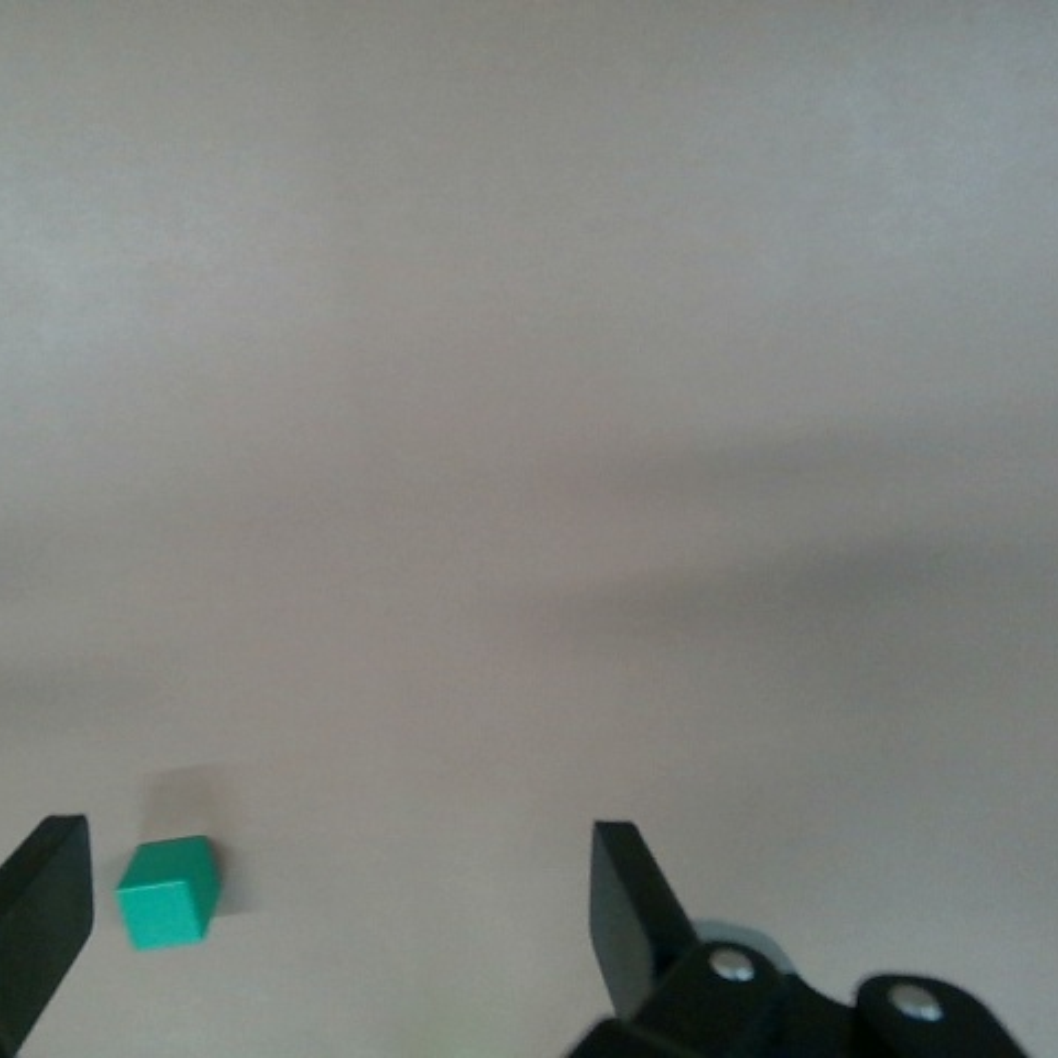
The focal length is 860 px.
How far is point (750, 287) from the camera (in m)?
0.492
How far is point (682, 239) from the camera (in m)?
0.486
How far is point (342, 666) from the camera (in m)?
0.555
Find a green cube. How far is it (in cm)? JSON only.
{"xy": [168, 891], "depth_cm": 55.0}
